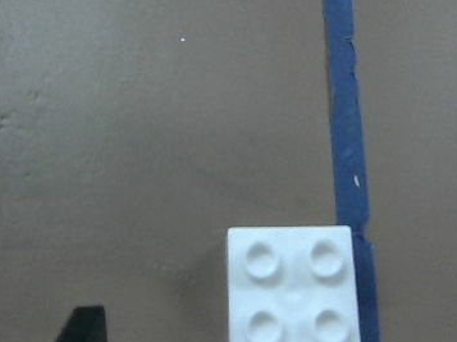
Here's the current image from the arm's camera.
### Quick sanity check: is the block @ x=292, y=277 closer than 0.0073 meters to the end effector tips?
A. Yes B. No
B

